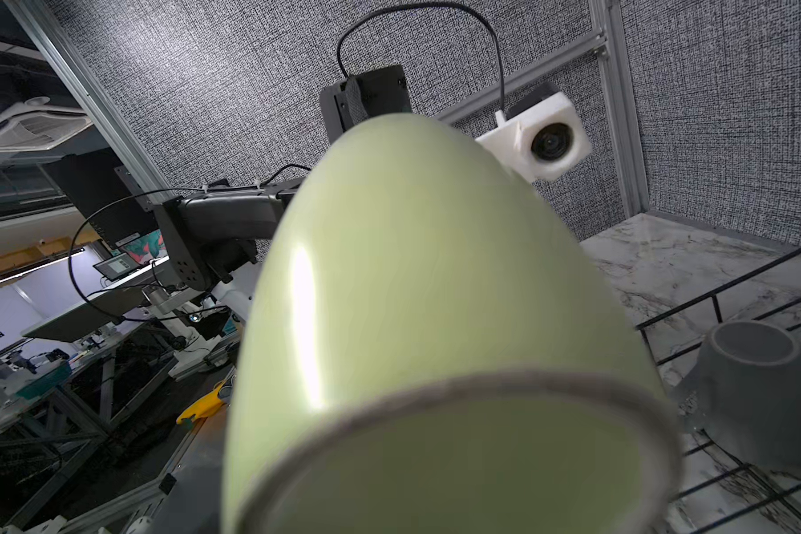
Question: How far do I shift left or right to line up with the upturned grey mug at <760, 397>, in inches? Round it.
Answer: Around 11 in to the right.

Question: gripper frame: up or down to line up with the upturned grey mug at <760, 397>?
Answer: The gripper should go down.

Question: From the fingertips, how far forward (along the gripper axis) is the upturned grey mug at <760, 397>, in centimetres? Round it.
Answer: 12 cm or so.

